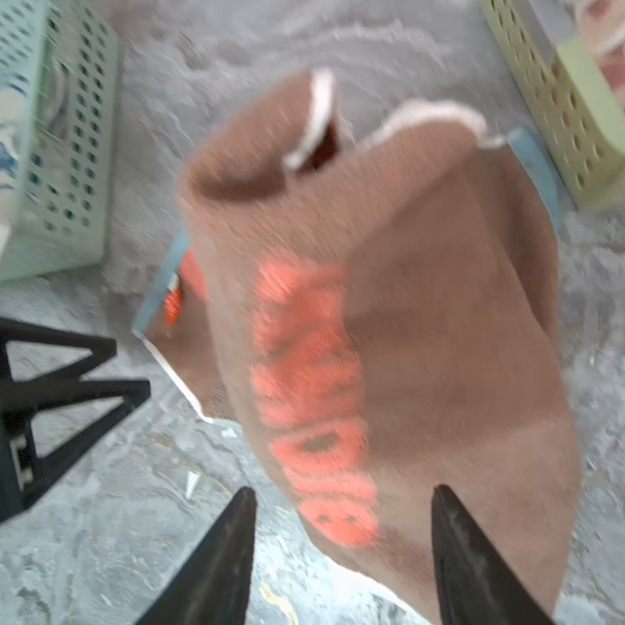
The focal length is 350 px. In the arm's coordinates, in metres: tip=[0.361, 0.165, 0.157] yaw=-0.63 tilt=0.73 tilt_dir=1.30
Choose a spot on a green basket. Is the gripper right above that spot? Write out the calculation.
Green basket: pixel (617, 167)
Going straight down, the gripper lands at: (406, 435)
Error right in the picture ≈ 0.109 m
Error up in the picture ≈ 0.119 m
Picture right, in the arm's axes = (cos(yaw), sin(yaw)) = (cos(-0.63), sin(-0.63)) = (0.808, -0.589)
Picture up, in the arm's axes = (-sin(yaw), cos(yaw)) = (0.589, 0.808)
Move = error right * picture right + error up * picture up = 0.109 * (0.808, -0.589) + 0.119 * (0.589, 0.808) = (0.158, 0.032) m
New position = tip + move = (0.361, 0.165) + (0.158, 0.032) = (0.519, 0.197) m
Distance to move = sqrt(0.158^2 + 0.032^2) = 0.161 m
Lined up (within 0.02 m)? 0.161 >= 0.02, so no
